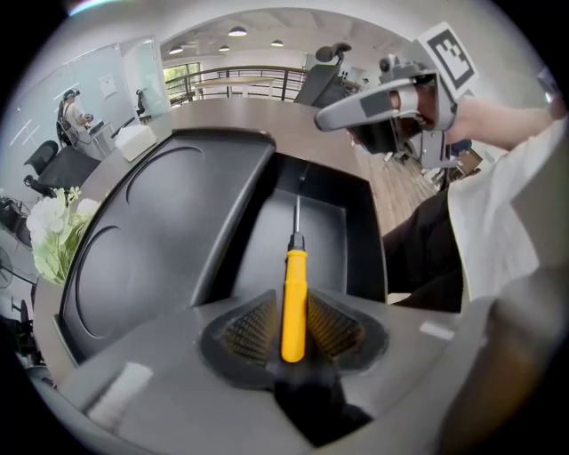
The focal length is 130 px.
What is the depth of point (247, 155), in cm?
11.3
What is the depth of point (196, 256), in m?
0.065
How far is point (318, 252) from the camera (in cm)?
14.2
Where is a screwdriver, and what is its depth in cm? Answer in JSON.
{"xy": [294, 292], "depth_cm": 11.4}
